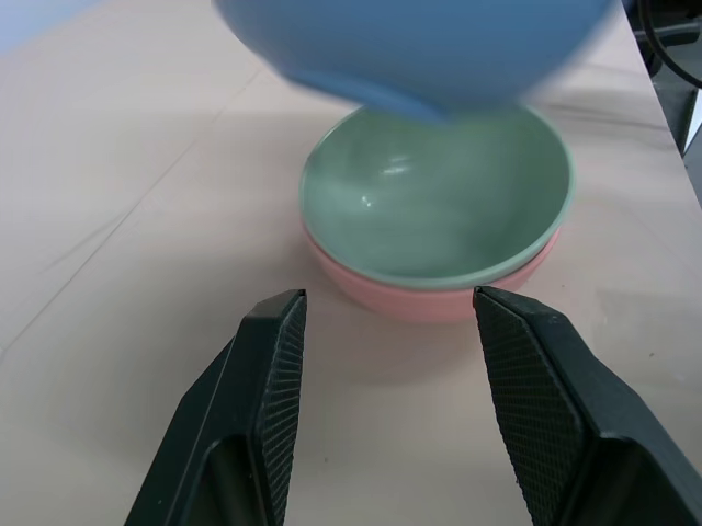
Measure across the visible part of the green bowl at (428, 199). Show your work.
True span ≈ 12.5 cm
Edges: (301, 200), (570, 198)
Span in pixels = sqrt((570 - 301)^2 + (200 - 198)^2) = 269 px
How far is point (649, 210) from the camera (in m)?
0.274
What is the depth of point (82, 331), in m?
0.258
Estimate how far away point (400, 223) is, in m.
0.258
